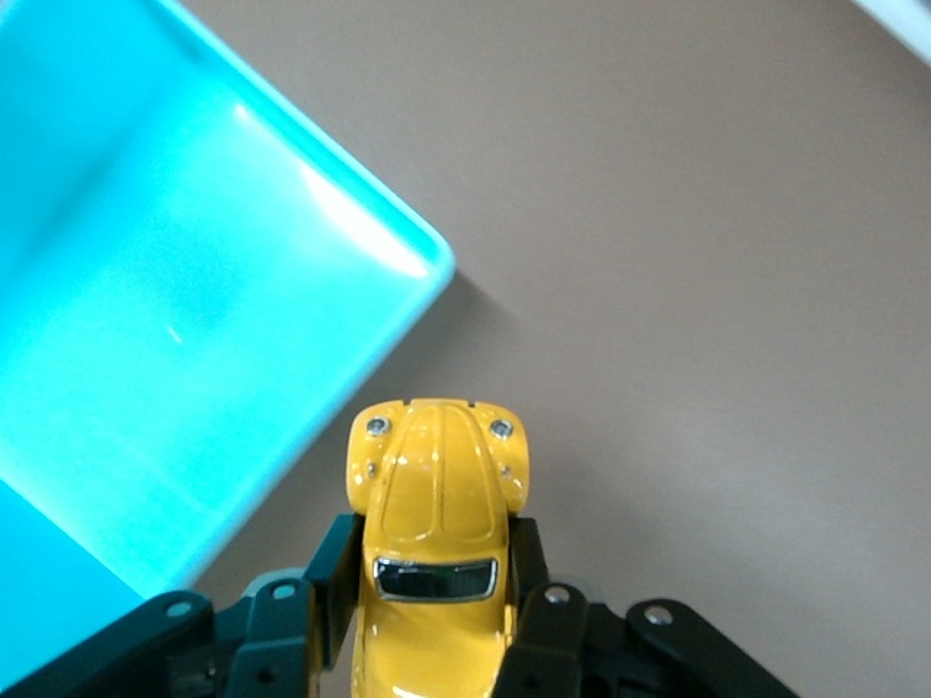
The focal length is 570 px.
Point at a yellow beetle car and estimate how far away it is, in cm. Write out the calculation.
Position in the image: (438, 468)
Opposite edges: (362, 548), (508, 548)
Size in the image = 508 − 362 = 146 px
Actual size ≈ 3.6 cm
Depth = focal length × actual size / size in the image = 570 × 3.6 / 146 = 14.1 cm
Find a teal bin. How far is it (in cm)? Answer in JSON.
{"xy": [211, 272], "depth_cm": 36.7}
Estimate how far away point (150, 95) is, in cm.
35.8
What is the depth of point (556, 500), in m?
0.37
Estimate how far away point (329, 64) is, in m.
0.36
